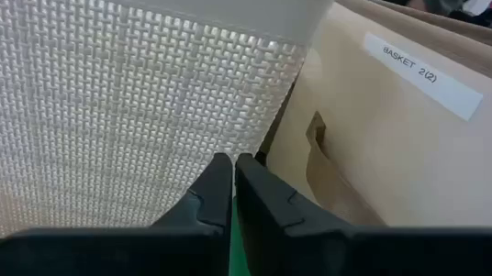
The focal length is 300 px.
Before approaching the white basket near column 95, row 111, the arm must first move 64mm left and 7mm up.
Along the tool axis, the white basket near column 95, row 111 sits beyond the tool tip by 39mm.
